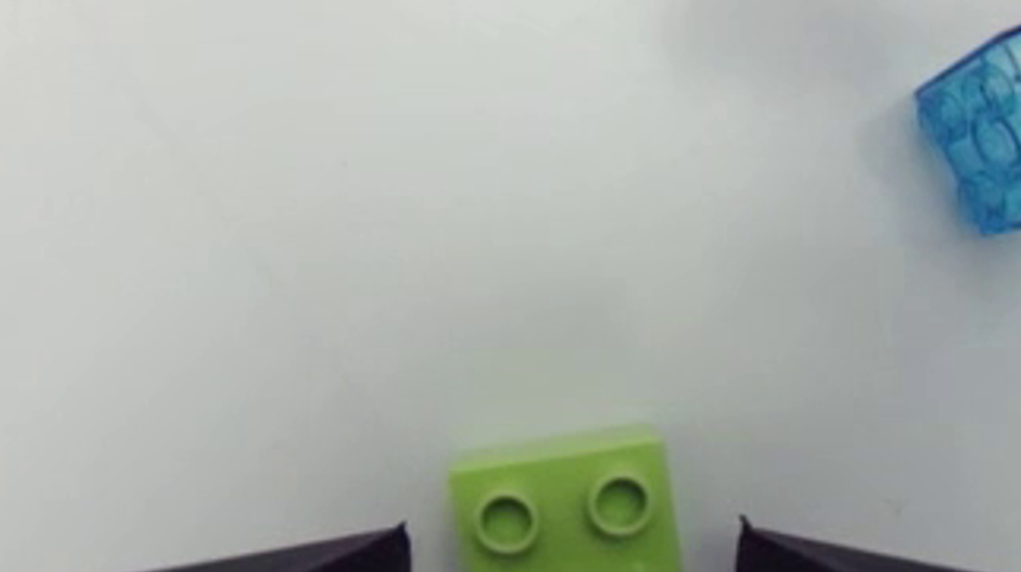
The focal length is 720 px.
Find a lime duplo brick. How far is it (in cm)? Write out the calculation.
Location: (573, 519)
Edge pixels: (458, 560), (674, 530)
Size in the image = √((674 − 458)² + (560 − 530)²) = 218 px
Actual size ≈ 3.2 cm
Depth = focal length × actual size / size in the image = 720 × 3.2 / 218 = 10.6 cm
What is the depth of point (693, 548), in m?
0.122
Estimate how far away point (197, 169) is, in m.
0.118
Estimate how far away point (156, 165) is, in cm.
11.7
